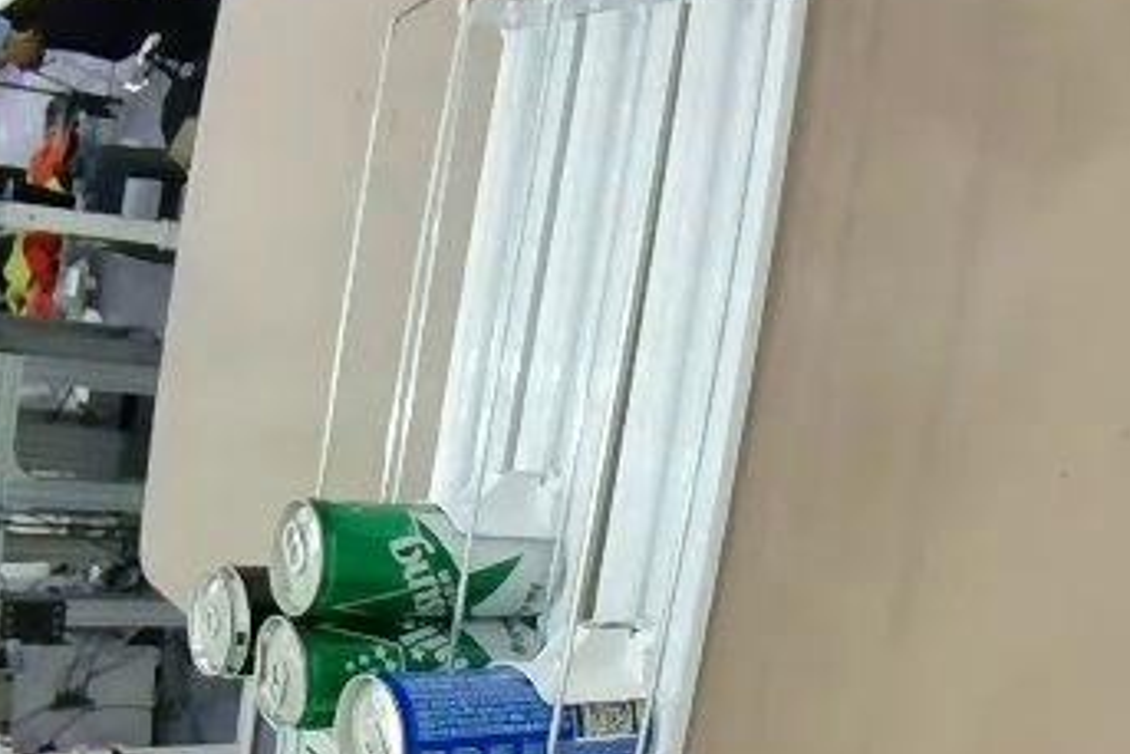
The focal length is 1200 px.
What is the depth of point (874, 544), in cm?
43.8
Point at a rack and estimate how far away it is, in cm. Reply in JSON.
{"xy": [621, 218], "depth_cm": 55.0}
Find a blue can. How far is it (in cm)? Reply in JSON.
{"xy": [423, 735], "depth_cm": 45.0}
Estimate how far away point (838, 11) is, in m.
0.448
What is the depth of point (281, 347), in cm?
85.8
